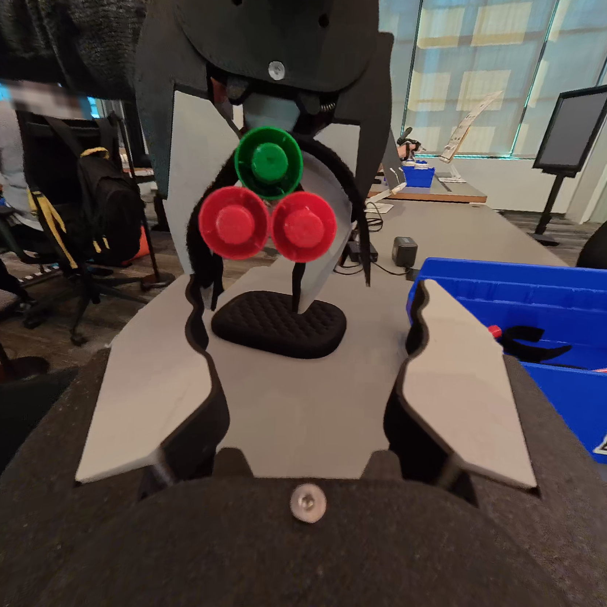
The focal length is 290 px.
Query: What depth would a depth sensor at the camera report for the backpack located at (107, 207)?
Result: Approximately 129.3 cm
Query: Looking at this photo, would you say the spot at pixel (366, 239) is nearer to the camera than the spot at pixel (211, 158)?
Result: No
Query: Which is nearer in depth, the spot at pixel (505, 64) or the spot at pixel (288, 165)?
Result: The spot at pixel (288, 165)
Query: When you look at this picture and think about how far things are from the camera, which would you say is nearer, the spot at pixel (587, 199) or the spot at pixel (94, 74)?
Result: The spot at pixel (94, 74)
